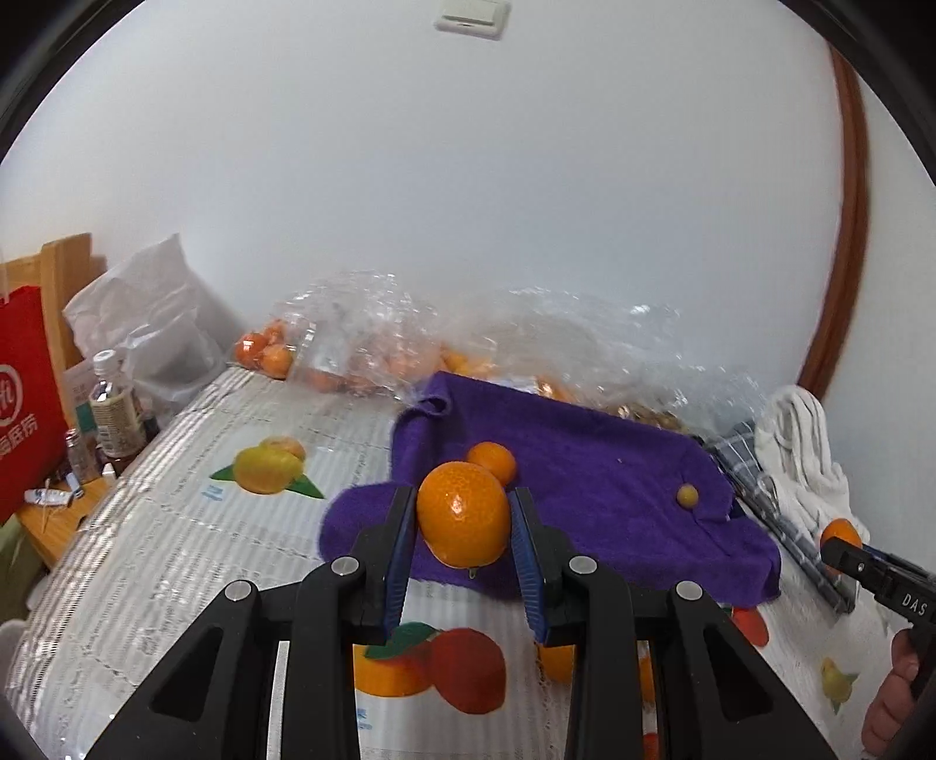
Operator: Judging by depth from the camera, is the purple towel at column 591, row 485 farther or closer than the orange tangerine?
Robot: farther
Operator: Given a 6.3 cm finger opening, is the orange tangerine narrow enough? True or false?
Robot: true
